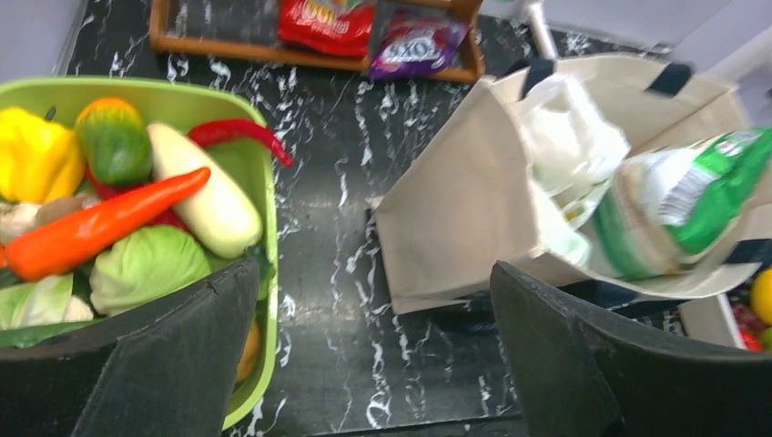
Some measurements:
In this image, how far are the gripper's fingertips from the carrot seen at (100, 228), in m?
0.302 m.
How far am I from the cabbage seen at (146, 269), measured at the fingertips, in m?
0.275 m.
Which direction and how far sideways to align the fingertips with the red chilli seen at (241, 132), in m?
0.146 m left.
Relative to where the hand is now, is the green tray seen at (265, 187) left or right?
Left.
How much lateral travel brings the tool tip in line with the yellow pepper seen at (32, 155), in m?
0.328 m left.
